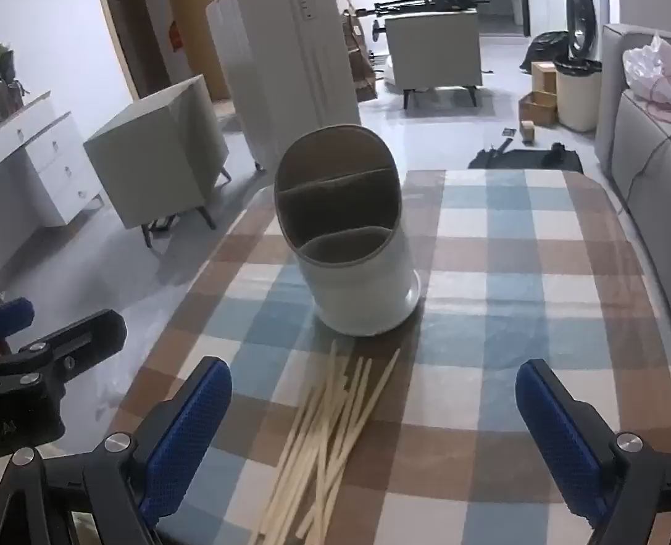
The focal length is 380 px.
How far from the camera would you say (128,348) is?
92.7cm

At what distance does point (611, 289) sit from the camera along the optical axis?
332mm

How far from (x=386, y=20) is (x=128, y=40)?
10.671ft

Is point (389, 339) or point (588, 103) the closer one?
point (389, 339)

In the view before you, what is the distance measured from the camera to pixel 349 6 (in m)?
2.166

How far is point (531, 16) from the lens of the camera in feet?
7.840

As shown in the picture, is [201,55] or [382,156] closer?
[382,156]

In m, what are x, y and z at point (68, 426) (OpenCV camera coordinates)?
(-0.721, 0.411, 0.770)

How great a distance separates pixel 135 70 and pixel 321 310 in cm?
425.0

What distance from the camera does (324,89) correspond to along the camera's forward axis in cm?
101.2

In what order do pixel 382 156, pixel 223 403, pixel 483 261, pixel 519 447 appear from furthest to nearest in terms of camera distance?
pixel 483 261
pixel 382 156
pixel 519 447
pixel 223 403

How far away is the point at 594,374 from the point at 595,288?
0.111 metres

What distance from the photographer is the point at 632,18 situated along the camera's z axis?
2.987ft

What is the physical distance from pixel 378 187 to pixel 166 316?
0.860 meters

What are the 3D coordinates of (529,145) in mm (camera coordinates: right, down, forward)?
(724, -475, 1238)

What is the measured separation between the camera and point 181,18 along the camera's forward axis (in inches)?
98.33

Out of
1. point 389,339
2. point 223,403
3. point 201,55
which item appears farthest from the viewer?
point 201,55

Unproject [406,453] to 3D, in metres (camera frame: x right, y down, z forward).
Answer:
(0.054, 0.147, 0.279)

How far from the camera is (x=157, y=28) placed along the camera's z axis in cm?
275.0

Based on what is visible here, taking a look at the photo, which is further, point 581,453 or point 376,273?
point 376,273

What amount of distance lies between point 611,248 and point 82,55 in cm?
273.9

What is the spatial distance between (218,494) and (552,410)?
0.304 meters

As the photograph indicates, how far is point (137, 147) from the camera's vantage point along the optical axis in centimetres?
103.1
